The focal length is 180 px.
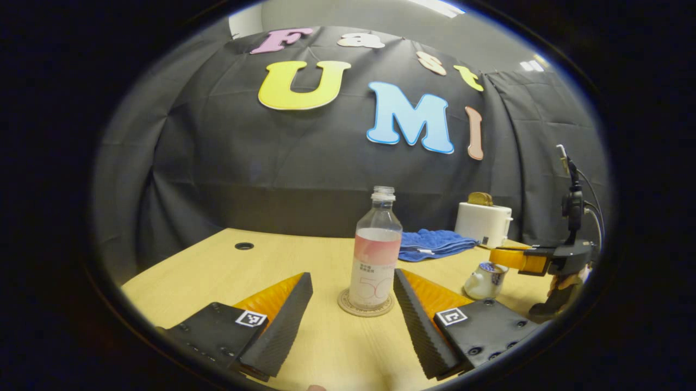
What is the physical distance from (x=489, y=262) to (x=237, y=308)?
404 millimetres

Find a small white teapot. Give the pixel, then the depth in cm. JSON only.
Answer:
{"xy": [484, 279], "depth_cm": 20.4}

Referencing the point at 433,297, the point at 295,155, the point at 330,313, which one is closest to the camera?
the point at 433,297

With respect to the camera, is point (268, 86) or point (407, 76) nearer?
point (268, 86)

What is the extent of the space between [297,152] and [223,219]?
40.3 centimetres

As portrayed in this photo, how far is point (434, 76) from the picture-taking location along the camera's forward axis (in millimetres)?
612

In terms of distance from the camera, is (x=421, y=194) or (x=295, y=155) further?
(x=421, y=194)

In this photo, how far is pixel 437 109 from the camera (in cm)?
62.1

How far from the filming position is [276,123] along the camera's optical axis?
534 millimetres

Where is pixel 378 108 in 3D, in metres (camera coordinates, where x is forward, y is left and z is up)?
(0.582, -0.114, 0.388)

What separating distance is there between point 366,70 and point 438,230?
0.851 m

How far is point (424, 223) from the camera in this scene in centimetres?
64.5

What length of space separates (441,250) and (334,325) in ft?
1.354

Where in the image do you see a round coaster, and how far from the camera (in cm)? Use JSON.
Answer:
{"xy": [365, 307], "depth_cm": 21.2}

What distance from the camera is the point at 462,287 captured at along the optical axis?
0.858ft

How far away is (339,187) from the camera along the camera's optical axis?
1.915 feet

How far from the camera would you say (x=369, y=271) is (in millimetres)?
204

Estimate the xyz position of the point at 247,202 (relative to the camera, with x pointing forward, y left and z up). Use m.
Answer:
(0.542, 0.359, -0.019)

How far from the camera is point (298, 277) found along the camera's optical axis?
13.1 centimetres
